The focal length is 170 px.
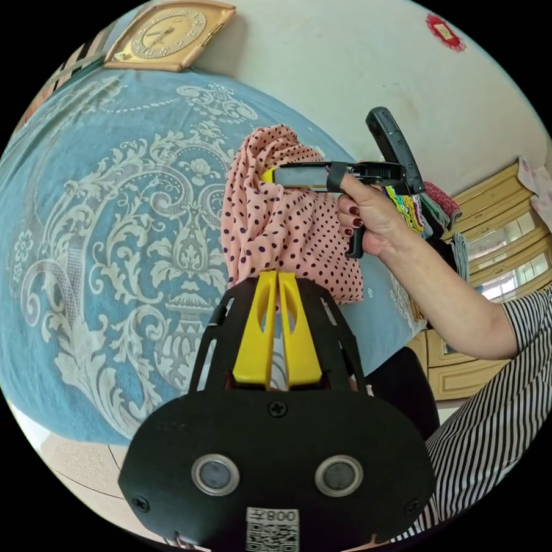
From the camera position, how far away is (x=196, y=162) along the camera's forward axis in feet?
0.76

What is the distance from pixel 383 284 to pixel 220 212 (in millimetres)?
513

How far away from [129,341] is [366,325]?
0.42m

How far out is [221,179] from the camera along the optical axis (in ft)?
0.82

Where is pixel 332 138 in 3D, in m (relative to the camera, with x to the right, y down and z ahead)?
(0.312, -0.764, 0.747)

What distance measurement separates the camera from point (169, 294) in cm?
15.8

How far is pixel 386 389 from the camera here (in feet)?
1.35

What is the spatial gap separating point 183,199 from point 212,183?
6.0 centimetres

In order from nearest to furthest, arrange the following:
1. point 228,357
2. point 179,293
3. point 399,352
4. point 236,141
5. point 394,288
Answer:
1. point 228,357
2. point 179,293
3. point 236,141
4. point 399,352
5. point 394,288

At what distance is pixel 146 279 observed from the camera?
0.15 meters

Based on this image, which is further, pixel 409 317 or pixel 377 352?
pixel 409 317

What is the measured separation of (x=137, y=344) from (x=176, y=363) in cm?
4.3

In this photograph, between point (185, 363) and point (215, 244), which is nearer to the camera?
point (185, 363)

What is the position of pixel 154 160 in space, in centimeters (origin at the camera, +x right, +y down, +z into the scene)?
(-18.3, -17.4, 18.6)

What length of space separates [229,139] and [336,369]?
0.42m

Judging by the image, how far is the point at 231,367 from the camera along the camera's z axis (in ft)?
0.21

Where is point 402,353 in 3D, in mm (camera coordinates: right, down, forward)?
(421, 257, 442)

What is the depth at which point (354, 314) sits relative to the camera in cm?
33.7

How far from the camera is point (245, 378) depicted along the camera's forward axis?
6.0 centimetres

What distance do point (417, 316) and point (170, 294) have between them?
88.6 centimetres

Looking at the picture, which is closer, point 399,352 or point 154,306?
point 154,306

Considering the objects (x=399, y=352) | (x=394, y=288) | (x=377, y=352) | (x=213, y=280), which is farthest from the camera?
(x=394, y=288)

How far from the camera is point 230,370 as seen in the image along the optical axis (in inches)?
2.46
